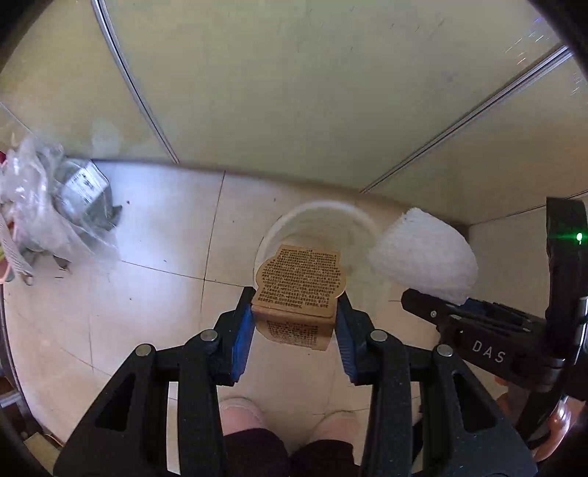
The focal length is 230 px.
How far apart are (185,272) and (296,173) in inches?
10.87

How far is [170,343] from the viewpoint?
36.2cm

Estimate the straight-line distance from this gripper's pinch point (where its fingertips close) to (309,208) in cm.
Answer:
16.0

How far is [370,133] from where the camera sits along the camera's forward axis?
234 mm

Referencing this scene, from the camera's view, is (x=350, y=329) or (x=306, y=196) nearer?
(x=350, y=329)

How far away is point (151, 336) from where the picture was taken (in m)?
0.356

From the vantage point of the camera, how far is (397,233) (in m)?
0.150

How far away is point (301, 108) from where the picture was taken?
0.210 meters

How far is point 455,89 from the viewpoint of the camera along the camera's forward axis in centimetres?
13.0

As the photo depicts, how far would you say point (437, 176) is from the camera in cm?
29.3

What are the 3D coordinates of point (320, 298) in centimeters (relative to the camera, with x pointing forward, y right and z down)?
(10.2, 1.2, 2.9)

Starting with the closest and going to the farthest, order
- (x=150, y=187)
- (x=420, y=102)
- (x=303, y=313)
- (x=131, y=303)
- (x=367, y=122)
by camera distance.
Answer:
1. (x=303, y=313)
2. (x=420, y=102)
3. (x=367, y=122)
4. (x=131, y=303)
5. (x=150, y=187)

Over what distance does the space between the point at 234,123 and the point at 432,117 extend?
22.7 centimetres

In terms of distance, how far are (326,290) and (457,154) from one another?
26.5 centimetres

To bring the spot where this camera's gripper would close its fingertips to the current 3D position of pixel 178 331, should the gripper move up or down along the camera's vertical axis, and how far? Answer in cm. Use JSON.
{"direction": "down", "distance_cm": 14.9}

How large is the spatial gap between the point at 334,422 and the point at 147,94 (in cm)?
64.3

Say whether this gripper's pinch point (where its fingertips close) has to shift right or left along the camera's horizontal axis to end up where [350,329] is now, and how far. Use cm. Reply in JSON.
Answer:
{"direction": "right", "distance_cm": 2.1}

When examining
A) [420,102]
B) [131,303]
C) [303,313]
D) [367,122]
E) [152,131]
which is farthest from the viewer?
[131,303]

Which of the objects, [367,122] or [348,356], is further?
[367,122]

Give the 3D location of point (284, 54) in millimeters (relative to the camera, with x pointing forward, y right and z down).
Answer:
(139, -8, -148)

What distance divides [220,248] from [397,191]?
349mm

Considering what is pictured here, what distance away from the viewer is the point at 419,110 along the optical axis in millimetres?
175

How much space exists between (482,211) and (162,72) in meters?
0.594

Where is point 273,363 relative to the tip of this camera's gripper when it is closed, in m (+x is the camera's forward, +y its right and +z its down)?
(0.263, -0.042, 0.214)

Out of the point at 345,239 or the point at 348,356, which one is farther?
the point at 345,239

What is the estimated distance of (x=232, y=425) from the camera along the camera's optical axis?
31.0cm

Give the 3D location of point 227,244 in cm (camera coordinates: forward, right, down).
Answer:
(41.5, -12.8, 1.5)
